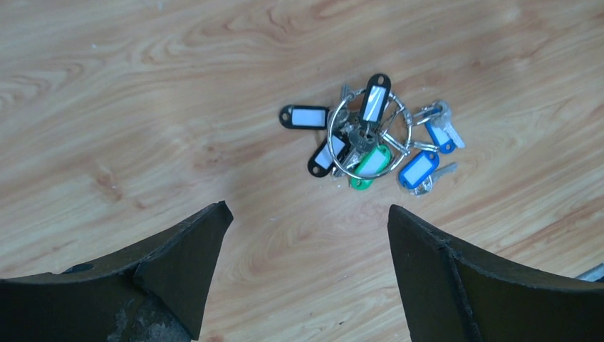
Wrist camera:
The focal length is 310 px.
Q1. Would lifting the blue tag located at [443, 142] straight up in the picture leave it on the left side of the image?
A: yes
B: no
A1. B

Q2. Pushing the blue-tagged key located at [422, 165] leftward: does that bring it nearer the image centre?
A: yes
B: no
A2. A

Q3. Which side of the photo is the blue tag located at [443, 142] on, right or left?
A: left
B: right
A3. B

